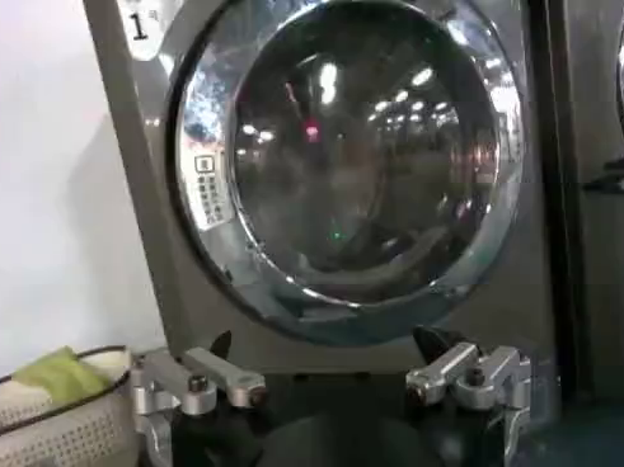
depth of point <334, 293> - 25 inches
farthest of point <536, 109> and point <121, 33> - Point <536, 109>
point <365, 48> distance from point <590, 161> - 17 inches
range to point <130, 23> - 20 inches
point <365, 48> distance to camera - 24 inches
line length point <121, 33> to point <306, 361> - 20 inches
